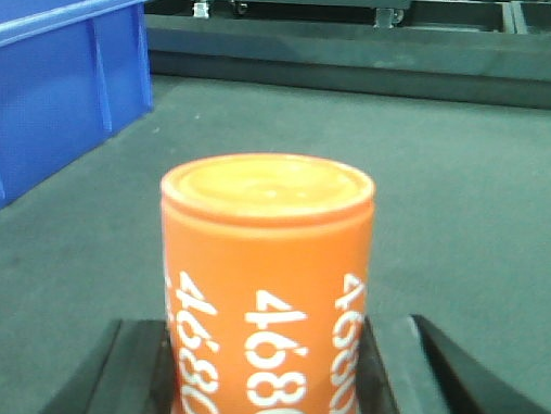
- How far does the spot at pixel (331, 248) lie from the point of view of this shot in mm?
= 90
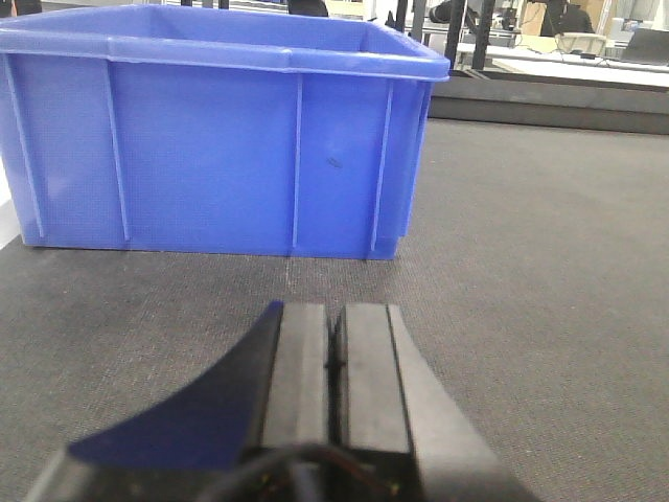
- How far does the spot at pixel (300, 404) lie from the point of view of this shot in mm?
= 84
